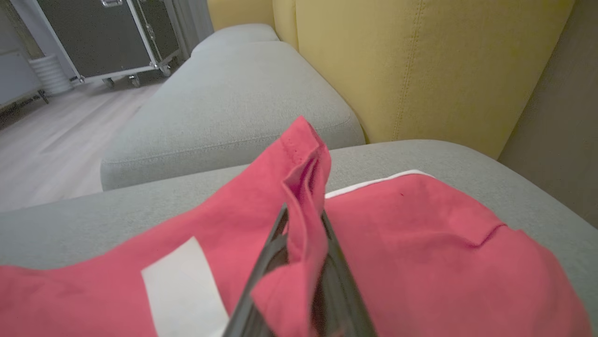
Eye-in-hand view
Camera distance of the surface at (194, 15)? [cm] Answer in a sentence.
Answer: I'd estimate 266.4cm.
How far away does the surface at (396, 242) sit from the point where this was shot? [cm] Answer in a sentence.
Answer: It's 14.0cm away.
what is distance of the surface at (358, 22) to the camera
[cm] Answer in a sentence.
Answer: Its depth is about 46.8cm.
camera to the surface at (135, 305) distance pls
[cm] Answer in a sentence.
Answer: Its depth is about 13.7cm.
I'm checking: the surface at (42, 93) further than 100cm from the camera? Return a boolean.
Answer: true
